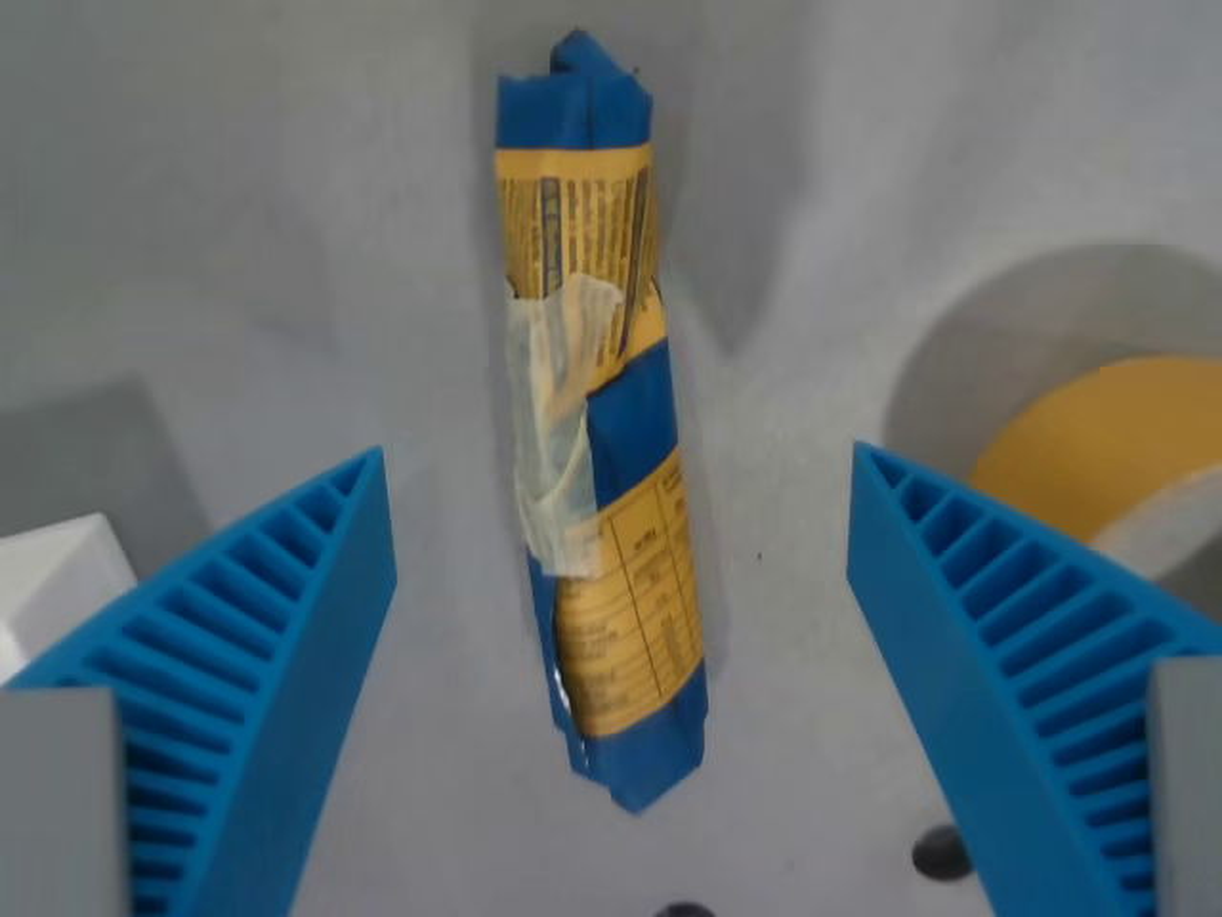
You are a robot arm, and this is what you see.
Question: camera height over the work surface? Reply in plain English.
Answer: The camera is at 0.235 m.

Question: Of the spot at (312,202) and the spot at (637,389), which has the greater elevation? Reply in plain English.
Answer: The spot at (637,389) is higher.

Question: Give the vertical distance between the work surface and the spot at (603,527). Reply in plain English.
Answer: Its height is 0.033 m.

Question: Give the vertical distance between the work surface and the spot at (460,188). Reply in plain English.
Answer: Its height is 0.000 m.

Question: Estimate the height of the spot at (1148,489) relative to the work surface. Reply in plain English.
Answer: It's 0.049 m up.

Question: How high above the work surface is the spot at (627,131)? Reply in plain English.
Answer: It's 0.034 m up.

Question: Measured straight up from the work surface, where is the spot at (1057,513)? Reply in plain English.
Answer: It's 0.036 m up.

